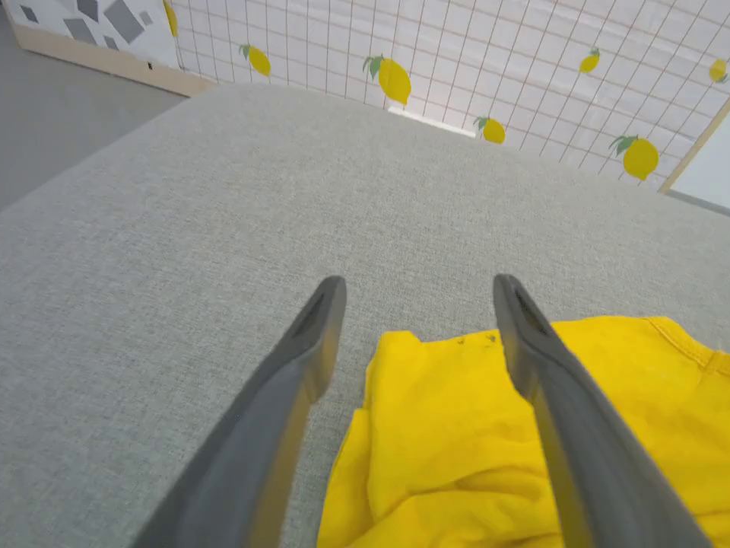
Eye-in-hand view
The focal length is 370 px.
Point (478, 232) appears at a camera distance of 26 cm.
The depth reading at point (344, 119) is 37 cm.
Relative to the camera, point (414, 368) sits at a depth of 17 cm.
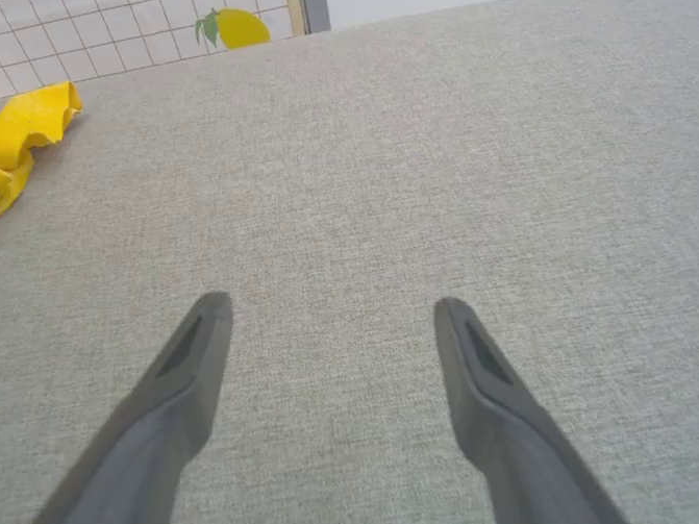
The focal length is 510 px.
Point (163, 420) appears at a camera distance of 8 cm.
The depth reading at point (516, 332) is 18 cm.
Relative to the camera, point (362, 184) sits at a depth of 23 cm.
